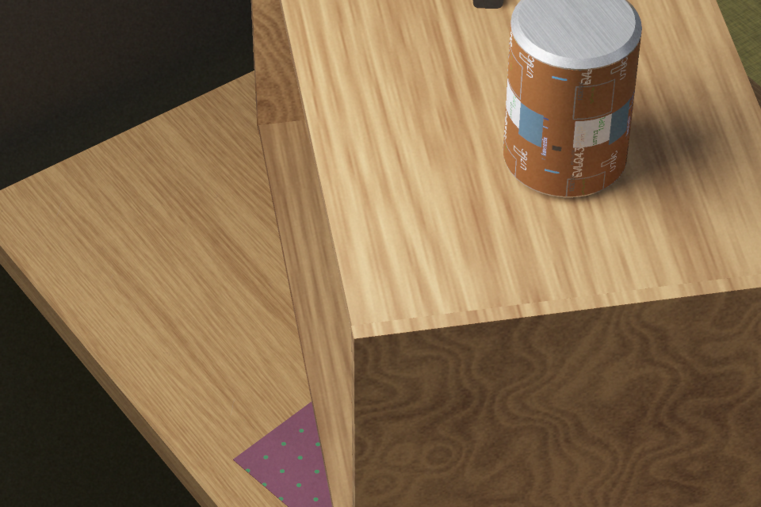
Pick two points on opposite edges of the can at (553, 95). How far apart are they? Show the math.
True span ≈ 7.2 cm
Opposite edges: (507, 93), (633, 101)
Span in the image = √((633 − 507)² + (101 − 93)²) = 126 px
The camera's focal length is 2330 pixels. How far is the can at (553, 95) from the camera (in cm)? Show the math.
Depth = focal length × true span / span in the image = 2330 × 7.2 / 126 = 133.1 cm
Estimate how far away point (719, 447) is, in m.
1.43
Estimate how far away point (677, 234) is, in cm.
134.9
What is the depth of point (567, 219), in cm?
135.7
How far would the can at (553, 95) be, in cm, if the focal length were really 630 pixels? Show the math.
Depth = focal length × true span / span in the image = 630 × 7.2 / 126 = 36.0 cm
